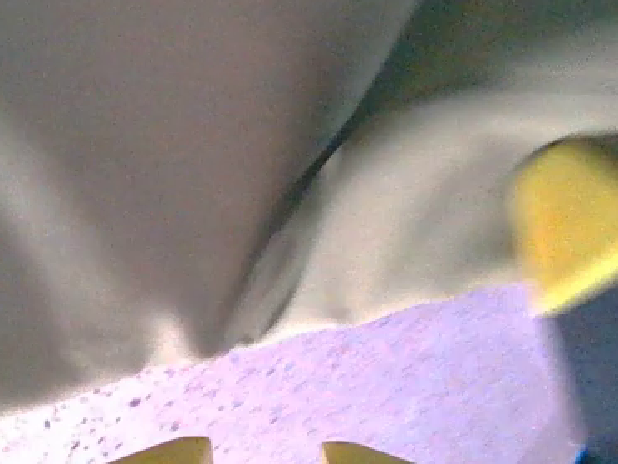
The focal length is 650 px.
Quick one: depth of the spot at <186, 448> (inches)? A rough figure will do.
Roughly 3 in.
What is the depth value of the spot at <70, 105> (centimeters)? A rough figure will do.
It's roughly 16 cm from the lens.
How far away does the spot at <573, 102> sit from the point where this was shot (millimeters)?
172 mm.
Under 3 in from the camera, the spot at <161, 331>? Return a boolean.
false
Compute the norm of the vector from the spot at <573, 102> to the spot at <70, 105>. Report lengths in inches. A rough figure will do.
Estimated: 5 in.
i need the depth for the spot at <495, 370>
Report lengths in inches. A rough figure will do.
Estimated at 16 in.
